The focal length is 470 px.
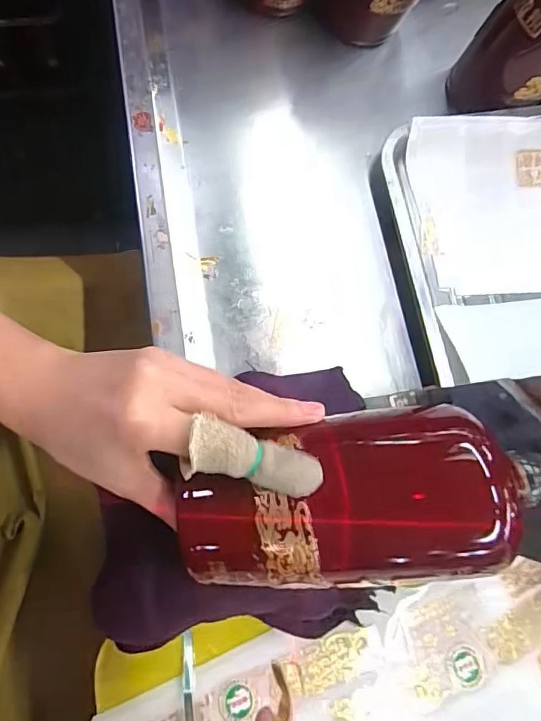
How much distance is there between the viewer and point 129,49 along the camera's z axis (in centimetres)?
37.7

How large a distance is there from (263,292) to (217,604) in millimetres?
214

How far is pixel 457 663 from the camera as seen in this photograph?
364 mm

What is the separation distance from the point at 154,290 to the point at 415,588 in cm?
27.6

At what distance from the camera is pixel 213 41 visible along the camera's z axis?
40.9 cm

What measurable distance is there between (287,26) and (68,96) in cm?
78.2

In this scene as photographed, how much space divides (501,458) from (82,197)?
3.873 ft

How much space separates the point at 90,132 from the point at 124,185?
0.155 meters

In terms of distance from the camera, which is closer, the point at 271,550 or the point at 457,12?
the point at 271,550

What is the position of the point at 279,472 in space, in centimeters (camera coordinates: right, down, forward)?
(0.1, 4.9, 23.4)

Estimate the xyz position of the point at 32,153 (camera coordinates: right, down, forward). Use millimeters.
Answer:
(-604, -530, 1053)

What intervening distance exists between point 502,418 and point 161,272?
9.64 inches

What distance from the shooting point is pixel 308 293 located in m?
0.384

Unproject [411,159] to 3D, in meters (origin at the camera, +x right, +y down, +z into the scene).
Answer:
(0.115, -0.176, 0.406)

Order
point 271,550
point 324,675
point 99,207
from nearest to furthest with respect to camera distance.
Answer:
point 271,550 < point 324,675 < point 99,207

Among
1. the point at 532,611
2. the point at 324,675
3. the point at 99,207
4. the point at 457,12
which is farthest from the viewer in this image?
the point at 99,207

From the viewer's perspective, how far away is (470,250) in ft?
1.375

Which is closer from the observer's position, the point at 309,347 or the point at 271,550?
the point at 271,550

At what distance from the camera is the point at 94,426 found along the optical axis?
0.227 meters

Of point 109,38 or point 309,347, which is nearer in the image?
point 309,347

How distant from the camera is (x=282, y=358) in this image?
37.1cm

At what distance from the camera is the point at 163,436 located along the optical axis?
0.737 ft

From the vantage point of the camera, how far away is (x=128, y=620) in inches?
11.24
